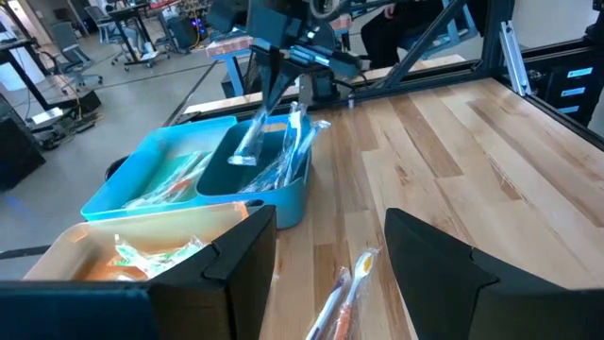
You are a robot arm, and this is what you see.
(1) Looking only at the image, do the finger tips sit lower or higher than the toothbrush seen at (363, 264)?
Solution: In the image, the finger tips appear higher than the toothbrush seen at (363, 264).
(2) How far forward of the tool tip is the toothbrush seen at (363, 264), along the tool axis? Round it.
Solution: Roughly 19 cm ahead of the tips.
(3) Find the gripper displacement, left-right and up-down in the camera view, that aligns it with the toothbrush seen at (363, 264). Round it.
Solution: Jog 6 cm right and 16 cm down.
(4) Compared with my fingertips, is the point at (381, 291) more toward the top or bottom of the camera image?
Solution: The point at (381, 291) is nearer the bottom of the camera image than the fingertips.
